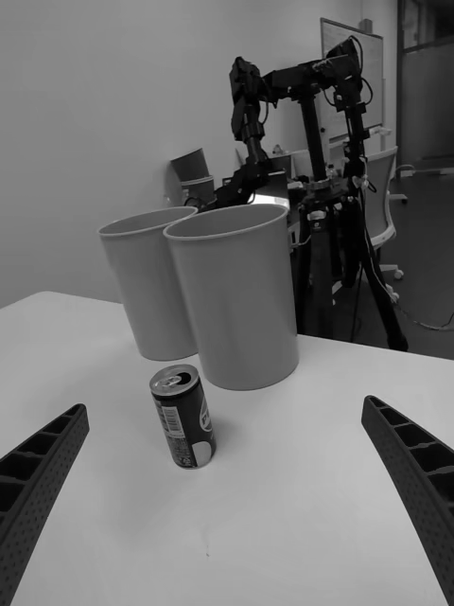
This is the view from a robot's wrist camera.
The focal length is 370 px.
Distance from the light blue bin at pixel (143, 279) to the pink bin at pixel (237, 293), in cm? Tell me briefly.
Roughly 17.6 cm in a straight line.
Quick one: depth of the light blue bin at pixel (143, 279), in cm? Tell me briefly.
It's about 55.6 cm away.
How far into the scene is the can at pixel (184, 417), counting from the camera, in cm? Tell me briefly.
Close to 37.5 cm.
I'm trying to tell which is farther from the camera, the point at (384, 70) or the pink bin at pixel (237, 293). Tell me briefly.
Farther: the point at (384, 70)
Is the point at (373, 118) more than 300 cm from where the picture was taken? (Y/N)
Y
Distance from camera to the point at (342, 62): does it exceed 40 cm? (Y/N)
Y
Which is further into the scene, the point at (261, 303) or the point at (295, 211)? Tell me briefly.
I'd go with the point at (295, 211).
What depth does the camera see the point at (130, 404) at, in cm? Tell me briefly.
53.0 cm from the camera.
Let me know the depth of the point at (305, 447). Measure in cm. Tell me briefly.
Depth: 40.3 cm.
